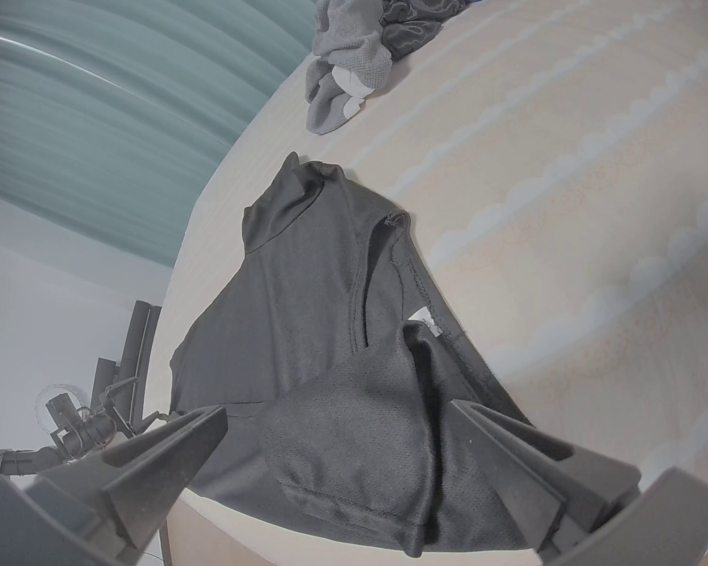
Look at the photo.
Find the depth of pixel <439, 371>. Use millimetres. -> 121
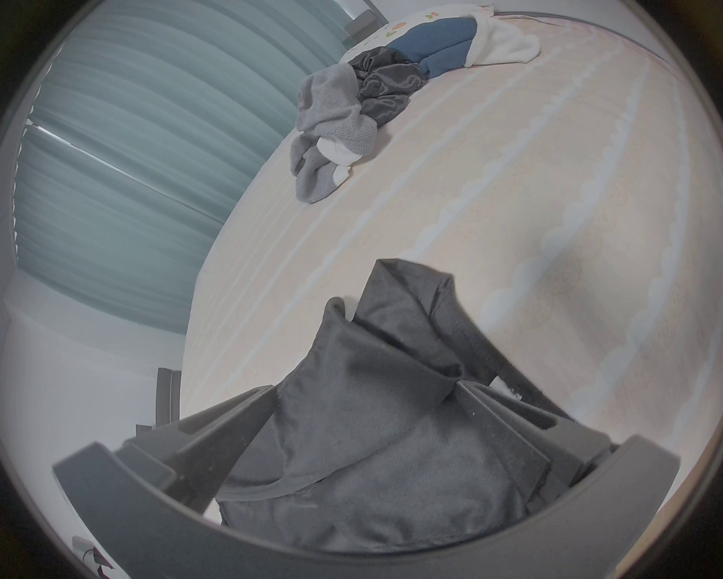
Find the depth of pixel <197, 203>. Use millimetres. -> 982
